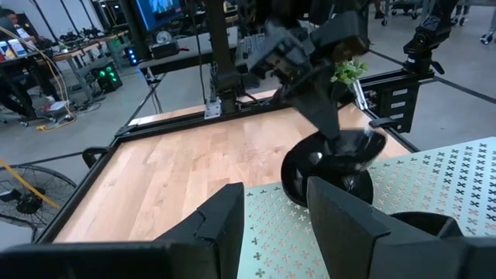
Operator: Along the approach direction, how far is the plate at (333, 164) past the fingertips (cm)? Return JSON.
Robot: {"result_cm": 11.0}
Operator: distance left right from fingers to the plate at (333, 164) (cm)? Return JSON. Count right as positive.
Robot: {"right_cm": 6.5}
